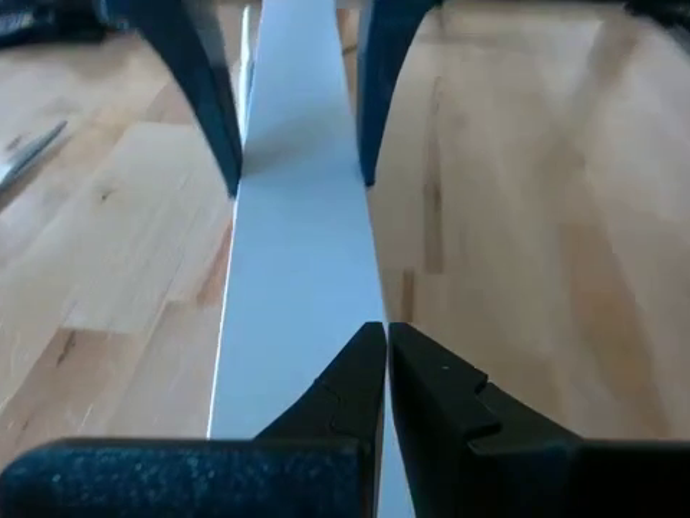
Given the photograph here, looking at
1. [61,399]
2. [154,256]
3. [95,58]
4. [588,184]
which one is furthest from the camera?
[95,58]

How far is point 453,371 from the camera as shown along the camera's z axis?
0.077 m

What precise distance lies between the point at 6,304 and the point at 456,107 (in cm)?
31.4

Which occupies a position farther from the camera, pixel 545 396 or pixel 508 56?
pixel 508 56

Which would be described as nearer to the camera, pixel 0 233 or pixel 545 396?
pixel 545 396

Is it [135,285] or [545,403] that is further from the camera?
[135,285]

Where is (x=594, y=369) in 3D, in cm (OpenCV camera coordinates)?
(10.5, 4.6, 19.6)

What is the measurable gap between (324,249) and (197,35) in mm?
83

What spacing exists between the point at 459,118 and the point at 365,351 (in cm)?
29.6

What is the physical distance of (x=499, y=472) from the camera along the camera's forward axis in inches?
1.91

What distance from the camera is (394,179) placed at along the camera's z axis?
0.948 feet

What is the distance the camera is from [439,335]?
0.207 m

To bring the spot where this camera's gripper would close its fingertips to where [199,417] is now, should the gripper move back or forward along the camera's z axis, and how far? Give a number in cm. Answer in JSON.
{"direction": "forward", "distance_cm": 6.8}

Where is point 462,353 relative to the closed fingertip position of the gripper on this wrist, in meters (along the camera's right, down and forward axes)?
(0.042, 0.021, 0.091)

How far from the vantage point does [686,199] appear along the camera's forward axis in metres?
0.279

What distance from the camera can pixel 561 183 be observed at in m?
0.288

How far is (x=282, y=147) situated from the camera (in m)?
0.197

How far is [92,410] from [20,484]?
0.549 ft

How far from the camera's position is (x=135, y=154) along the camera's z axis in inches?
12.03

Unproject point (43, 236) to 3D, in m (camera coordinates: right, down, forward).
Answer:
(-0.164, -0.012, 0.249)

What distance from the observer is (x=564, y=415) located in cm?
18.1

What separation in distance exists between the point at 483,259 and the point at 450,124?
0.137 metres

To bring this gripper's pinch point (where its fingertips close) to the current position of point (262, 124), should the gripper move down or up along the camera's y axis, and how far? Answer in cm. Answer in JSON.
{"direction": "up", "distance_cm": 8.0}

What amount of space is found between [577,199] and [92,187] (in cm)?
29.2

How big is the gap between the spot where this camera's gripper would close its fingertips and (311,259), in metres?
0.052

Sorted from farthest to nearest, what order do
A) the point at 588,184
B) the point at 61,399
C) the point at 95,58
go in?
the point at 95,58, the point at 588,184, the point at 61,399

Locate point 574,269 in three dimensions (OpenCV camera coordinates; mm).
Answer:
(116, 6, 236)
